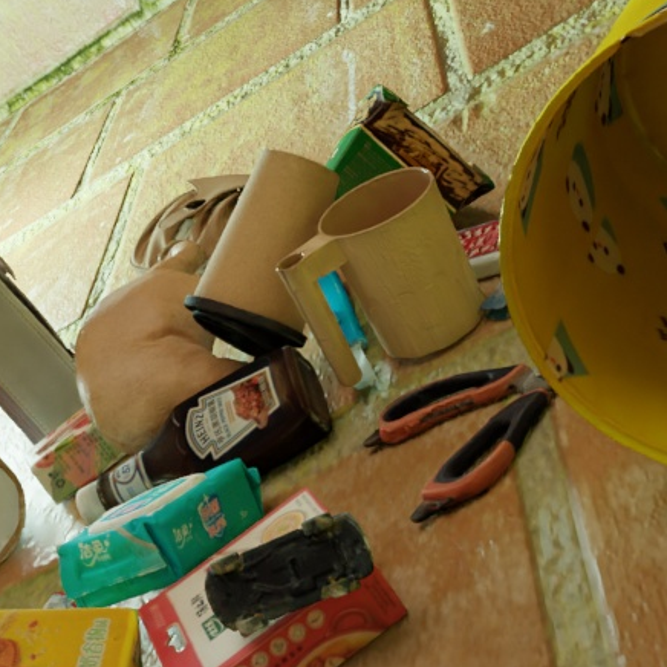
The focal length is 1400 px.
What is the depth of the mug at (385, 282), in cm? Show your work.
Opposite edges: (344, 194), (431, 356)
Real size parallel to the image plane ≈ 12.5 cm
Size in pixels = √((431 - 344)² + (356 - 194)²) = 184 px
Depth = focal length × real size / size in pixels = 1400 × 12.5 / 184 = 95.1 cm
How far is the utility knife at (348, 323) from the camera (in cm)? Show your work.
Opposite edges: (329, 272), (370, 391)
Real size parallel to the image plane ≈ 9.5 cm
Size in pixels = √((370 - 329)² + (391 - 272)²) = 126 px
Depth = focal length × real size / size in pixels = 1400 × 9.5 / 126 = 105.6 cm
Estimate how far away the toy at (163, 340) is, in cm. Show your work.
Opposite edges: (194, 243), (123, 453)
Real size parallel to the image plane ≈ 17.6 cm
Size in pixels = √((194 - 123)² + (453 - 243)²) = 222 px
Depth = focal length × real size / size in pixels = 1400 × 17.6 / 222 = 111.0 cm
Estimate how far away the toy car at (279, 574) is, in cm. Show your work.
Opposite edges: (210, 608), (365, 539)
Real size parallel to the image plane ≈ 8.8 cm
Size in pixels = √((365 - 210)² + (608 - 539)²) = 170 px
Depth = focal length × real size / size in pixels = 1400 × 8.8 / 170 = 72.5 cm
